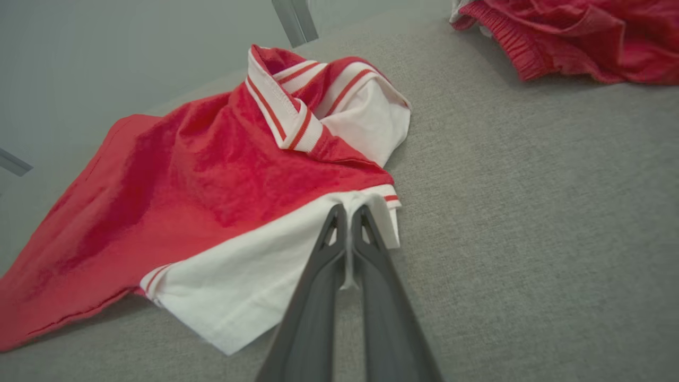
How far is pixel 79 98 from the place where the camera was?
2.092ft

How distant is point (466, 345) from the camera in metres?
0.12

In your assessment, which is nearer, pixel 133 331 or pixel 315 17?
pixel 133 331

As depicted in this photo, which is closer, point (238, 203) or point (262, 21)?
point (238, 203)

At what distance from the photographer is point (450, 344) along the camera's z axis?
0.12 metres

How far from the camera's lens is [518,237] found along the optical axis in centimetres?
13.7

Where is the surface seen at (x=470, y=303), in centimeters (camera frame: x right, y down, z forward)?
(6.6, 5.7, 12.9)

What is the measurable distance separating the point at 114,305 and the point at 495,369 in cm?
24.9

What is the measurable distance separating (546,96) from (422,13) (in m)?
0.19

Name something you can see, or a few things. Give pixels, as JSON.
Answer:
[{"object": "white cloth", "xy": [250, 270]}]

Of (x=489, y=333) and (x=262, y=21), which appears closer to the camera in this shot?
(x=489, y=333)

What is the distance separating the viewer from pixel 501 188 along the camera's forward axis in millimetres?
153

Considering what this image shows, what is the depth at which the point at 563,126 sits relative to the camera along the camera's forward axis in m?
0.16

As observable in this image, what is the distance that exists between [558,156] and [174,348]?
0.26 m

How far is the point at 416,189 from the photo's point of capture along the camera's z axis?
167 millimetres

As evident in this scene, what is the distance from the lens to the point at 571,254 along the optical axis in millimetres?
127

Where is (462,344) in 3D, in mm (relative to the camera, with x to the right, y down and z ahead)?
(59, 74, 123)

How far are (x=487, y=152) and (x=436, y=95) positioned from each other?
68 millimetres
